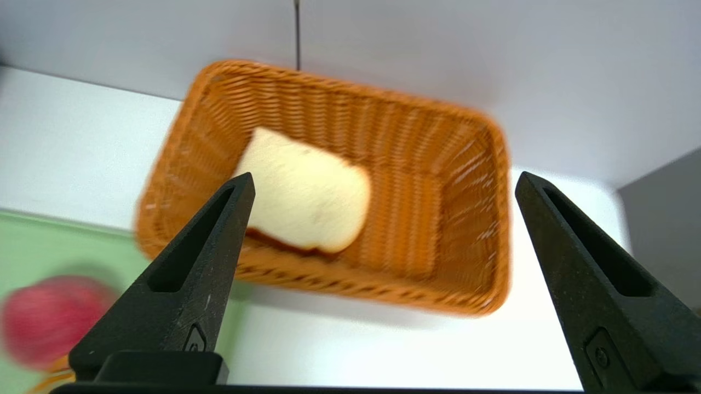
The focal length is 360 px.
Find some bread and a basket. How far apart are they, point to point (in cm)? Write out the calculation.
Bread: pixel (312, 187), depth ≈ 34.6 cm
Basket: pixel (424, 260), depth ≈ 36.0 cm
Gap across the image ≈ 13.3 cm
Depth gap = 36.0 - 34.6 = 1.4 cm
Distance = √(gap across the image² + depth gap²) = √(13.3² + 1.4²) = 13.4 cm
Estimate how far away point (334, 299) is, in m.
0.343
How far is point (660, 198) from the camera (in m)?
0.408
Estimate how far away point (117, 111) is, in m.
0.395
